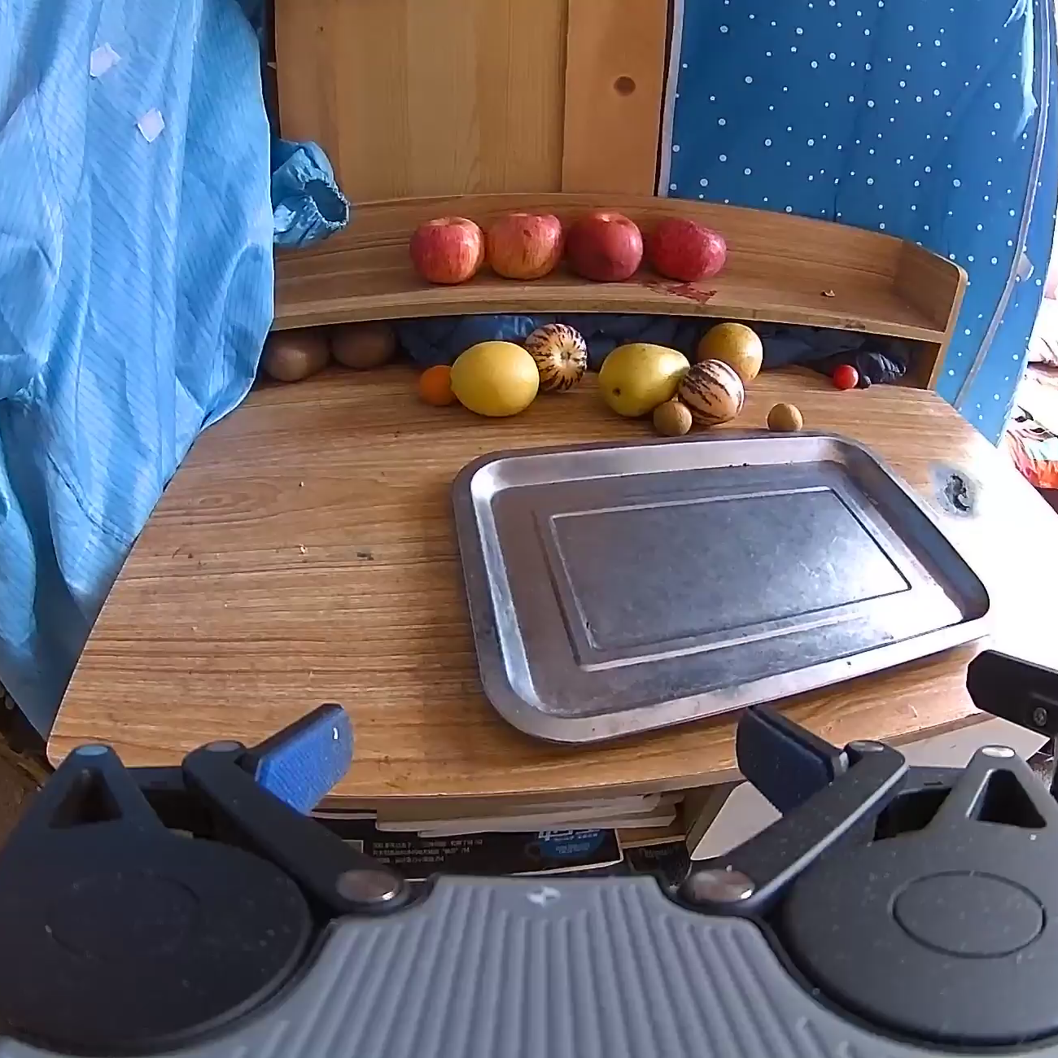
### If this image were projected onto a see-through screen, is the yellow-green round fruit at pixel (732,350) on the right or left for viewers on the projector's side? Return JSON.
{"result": "right"}

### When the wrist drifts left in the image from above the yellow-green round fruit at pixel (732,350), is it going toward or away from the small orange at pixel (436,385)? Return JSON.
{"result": "toward"}

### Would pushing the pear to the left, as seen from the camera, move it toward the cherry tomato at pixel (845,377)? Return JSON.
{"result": "no"}

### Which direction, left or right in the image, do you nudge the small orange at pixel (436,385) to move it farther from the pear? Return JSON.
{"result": "left"}

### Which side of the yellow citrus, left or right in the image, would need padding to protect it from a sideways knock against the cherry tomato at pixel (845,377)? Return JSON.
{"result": "right"}

